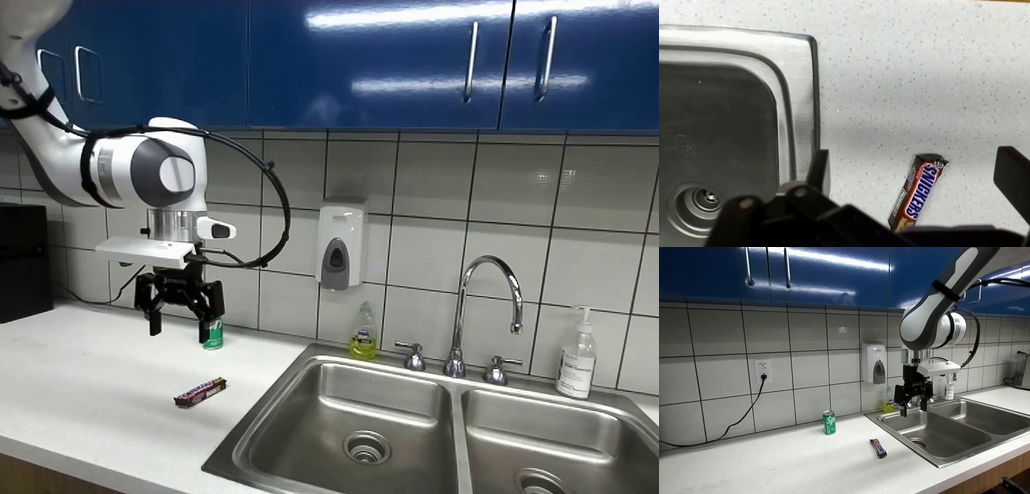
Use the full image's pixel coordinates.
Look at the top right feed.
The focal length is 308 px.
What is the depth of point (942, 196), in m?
0.40
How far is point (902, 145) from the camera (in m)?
0.37
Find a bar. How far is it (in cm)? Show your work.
Pixel: (919, 188)
Opposite edges: (904, 185), (927, 198)
Apparent size = sqrt((927 - 904)^2 + (198 - 185)^2) = 26 px
Actual size ≈ 3.1 cm
Distance = focal length * actual size / apparent size = 308 * 3.1 / 26 = 36.7 cm
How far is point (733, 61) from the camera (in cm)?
33.6
